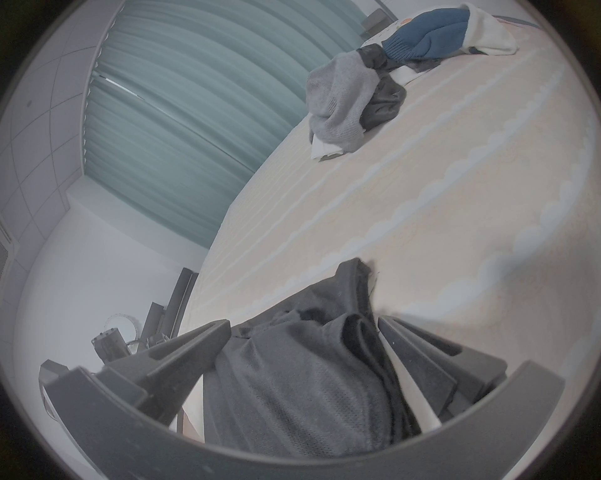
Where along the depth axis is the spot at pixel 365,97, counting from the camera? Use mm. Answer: 174 millimeters
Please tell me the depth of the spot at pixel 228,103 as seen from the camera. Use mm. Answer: 1010 millimeters
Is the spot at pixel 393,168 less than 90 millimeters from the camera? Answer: nope
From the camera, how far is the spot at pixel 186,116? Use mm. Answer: 1029 millimeters
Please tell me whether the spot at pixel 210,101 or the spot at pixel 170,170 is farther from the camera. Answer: the spot at pixel 170,170
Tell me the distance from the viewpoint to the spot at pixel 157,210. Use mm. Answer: 1810 millimeters
